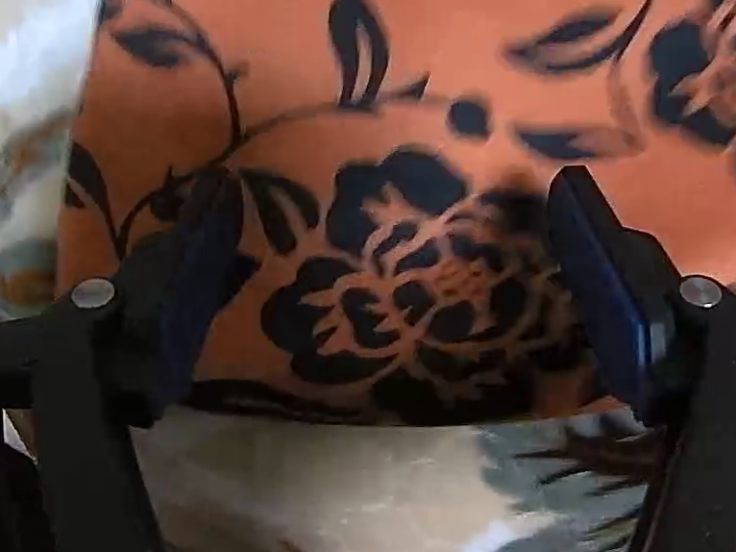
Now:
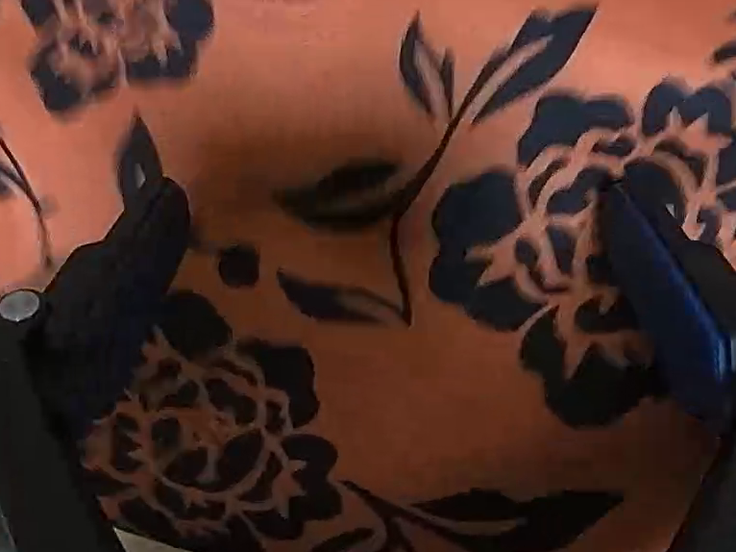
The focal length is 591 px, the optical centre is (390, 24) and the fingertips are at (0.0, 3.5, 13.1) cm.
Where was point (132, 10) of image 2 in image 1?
out of view
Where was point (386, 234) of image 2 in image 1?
[608, 75]
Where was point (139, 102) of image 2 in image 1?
out of view
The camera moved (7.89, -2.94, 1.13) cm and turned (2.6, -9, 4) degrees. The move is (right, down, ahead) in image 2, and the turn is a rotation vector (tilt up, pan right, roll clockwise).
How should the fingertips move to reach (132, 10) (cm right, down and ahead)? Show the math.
In image 1: out of view, so can't triangulate
Depth by eye: about 16.2 cm
Right of the camera: about -7.6 cm
Down from the camera: about -0.4 cm
Offset = (right, down, depth) - fingertips = (-7.6, -0.4, 16.2) - (0.0, 3.5, 13.1) = (-7.6, -3.9, 3.1) cm
Between the fingers? no
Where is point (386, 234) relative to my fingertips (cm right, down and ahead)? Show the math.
In image 1: (608, 75)
Lens distortion: small
Corrected for the turn = (608, 75) rotated by (-2.6, 9, -4) degrees = (727, 87)
Parallax in x = 727 - 386 = 341 px
Pixels from centre = 727 - 390 = 337 px
Depth = (focal length * move right - pixels from centre * move ahead) / parallax = (591 * 7.89 - 337 * 1.13) / 341 = (4662.99 - 380.81) / 341 = 4282.18 / 341 = 12.6 cm
Right of the camera: about -0.1 cm
Down from the camera: about 4.7 cm
Offset = (right, down, depth) - fingertips = (-0.1, 4.7, 12.6) - (0.0, 3.5, 13.1) = (-0.1, 1.2, -0.5) cm
Between the fingers? maybe
